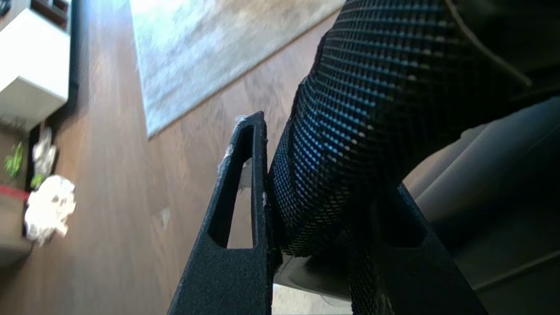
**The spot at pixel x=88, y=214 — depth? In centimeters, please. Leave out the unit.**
208.1

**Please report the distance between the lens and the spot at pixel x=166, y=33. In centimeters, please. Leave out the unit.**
233.2

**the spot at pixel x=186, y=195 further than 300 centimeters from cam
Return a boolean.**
false

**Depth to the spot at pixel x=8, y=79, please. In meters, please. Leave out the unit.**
2.207

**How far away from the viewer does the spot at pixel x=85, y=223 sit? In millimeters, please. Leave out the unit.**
2062

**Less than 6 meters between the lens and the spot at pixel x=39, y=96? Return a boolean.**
true

